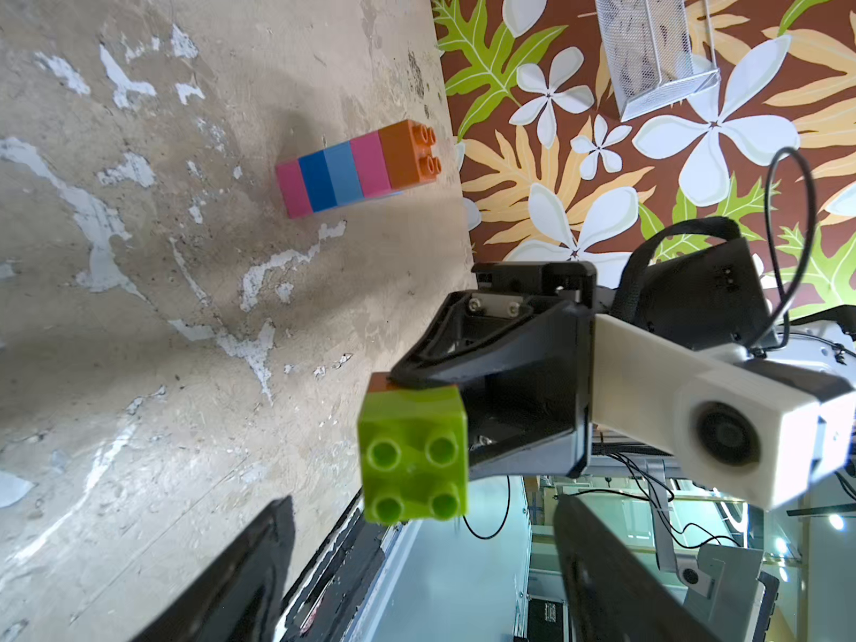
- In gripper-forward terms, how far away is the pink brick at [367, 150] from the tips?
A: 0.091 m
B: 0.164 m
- B
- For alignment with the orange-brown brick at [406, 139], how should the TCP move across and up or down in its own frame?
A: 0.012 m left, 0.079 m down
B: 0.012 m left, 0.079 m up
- B
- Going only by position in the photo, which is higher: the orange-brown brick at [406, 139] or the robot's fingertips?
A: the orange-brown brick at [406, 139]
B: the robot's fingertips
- A
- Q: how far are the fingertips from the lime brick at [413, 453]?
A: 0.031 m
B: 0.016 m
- B
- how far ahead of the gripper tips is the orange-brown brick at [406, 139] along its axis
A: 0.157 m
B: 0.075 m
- A
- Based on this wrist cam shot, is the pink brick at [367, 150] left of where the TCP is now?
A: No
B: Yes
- B
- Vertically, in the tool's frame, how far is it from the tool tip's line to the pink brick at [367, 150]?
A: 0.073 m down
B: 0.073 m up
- B
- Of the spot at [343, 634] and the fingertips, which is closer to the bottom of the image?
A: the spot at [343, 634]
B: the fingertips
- A
